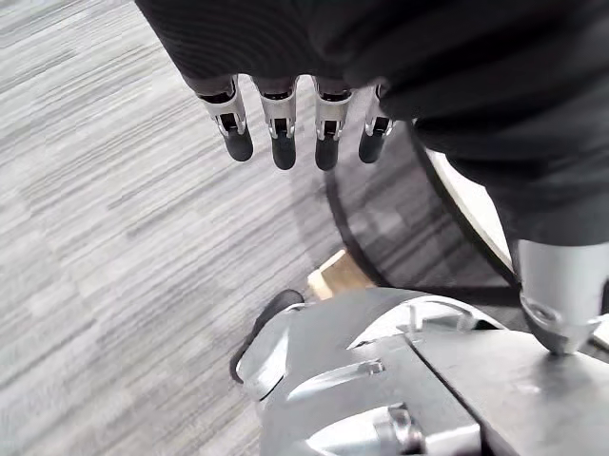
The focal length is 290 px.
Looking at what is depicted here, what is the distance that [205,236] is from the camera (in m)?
0.555

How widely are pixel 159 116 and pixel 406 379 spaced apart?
68.6 cm

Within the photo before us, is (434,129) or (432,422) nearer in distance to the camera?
(434,129)

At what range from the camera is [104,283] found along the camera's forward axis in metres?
0.518

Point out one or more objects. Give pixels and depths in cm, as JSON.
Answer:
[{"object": "floor", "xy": [114, 238], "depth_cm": 53.8}]

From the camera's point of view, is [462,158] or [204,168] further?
[204,168]

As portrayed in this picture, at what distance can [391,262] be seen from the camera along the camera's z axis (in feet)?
1.878

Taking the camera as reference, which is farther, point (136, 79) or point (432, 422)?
point (136, 79)

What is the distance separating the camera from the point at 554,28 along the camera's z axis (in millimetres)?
45

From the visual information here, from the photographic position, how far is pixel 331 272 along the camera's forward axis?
0.560 m

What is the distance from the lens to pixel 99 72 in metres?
0.623

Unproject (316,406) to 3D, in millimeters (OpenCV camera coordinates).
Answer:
(1, 69, 116)

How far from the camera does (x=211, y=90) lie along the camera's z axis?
103 mm

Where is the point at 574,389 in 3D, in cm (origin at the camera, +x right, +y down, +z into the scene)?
(8.5, 5.0, 9.2)

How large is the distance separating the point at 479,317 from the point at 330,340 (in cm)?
8.7

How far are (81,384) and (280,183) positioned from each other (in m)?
0.495

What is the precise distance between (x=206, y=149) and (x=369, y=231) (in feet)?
1.238

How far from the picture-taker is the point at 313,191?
590mm
